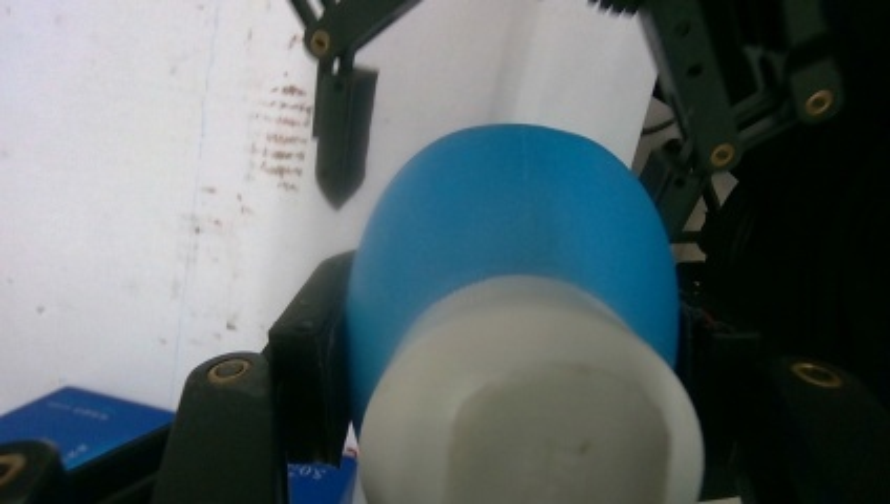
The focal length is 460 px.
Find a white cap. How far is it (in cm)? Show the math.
Location: (530, 408)
Endpoints: (376, 390), (683, 390)
Size in the image = 683 - 376 = 307 px
Real size: about 3.7 cm
Depth = focal length * real size / size in the image = 460 * 3.7 / 307 = 5.5 cm
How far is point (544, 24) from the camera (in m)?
0.301
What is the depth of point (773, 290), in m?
0.440
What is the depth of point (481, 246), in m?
0.072
